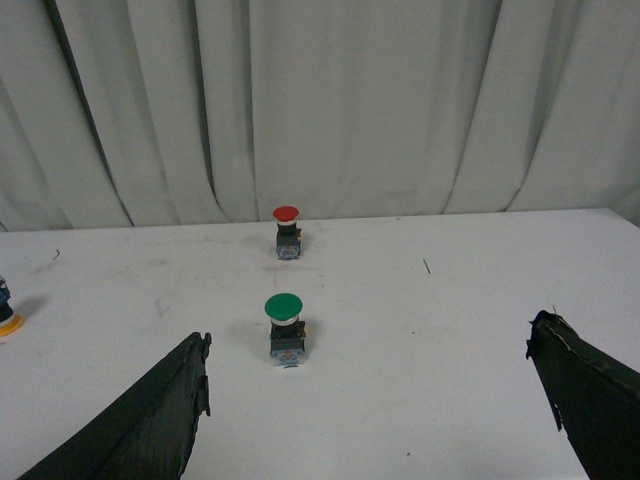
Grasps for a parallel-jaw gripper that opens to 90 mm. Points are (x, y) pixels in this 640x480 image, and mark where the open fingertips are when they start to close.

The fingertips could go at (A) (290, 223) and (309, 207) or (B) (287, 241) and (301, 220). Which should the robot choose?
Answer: B

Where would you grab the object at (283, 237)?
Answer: [[269, 230], [304, 229]]

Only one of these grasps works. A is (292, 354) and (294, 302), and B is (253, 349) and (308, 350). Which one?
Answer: A

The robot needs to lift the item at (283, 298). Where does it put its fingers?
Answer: [[257, 328], [313, 325]]

